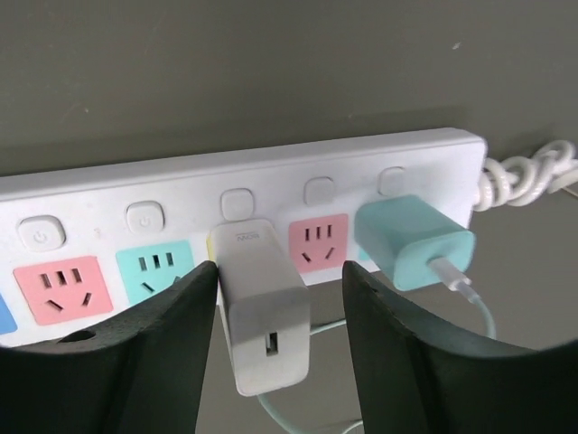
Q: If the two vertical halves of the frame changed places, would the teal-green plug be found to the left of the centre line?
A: Yes.
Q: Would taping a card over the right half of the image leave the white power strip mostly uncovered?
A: Yes.
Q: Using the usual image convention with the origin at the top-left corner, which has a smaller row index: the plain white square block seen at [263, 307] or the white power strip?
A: The white power strip.
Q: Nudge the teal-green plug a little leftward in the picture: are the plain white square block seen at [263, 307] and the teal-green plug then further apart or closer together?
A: Closer together.
